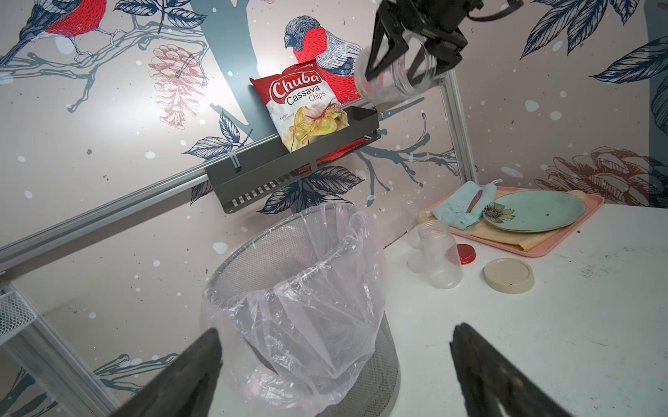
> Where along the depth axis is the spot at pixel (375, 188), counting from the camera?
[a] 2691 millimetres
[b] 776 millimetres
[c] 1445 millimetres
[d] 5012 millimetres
[b] 776 millimetres
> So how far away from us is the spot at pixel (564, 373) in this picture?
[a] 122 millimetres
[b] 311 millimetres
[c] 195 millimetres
[b] 311 millimetres
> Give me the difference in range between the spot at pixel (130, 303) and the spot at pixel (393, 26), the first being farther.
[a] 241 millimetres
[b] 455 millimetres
[a] 241 millimetres
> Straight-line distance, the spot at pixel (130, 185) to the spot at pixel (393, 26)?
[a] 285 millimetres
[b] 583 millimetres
[b] 583 millimetres
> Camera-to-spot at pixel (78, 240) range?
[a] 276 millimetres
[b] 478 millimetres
[b] 478 millimetres
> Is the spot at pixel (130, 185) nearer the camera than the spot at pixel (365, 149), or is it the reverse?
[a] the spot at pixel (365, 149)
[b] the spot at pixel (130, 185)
[b] the spot at pixel (130, 185)
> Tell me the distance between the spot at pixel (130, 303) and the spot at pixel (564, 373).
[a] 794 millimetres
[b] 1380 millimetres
[a] 794 millimetres
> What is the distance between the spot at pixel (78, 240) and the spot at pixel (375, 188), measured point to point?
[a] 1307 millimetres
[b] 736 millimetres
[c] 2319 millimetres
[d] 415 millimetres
[b] 736 millimetres
